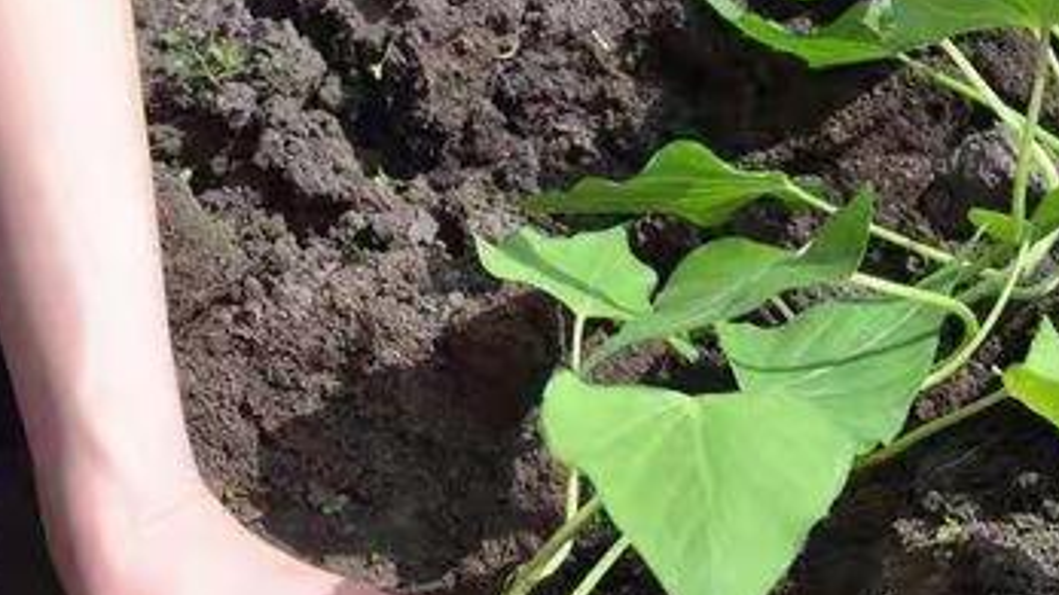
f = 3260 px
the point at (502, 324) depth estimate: 0.959 m
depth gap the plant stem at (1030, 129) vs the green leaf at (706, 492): 0.129 m
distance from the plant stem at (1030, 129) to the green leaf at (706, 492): 0.183 m
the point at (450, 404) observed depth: 0.962 m
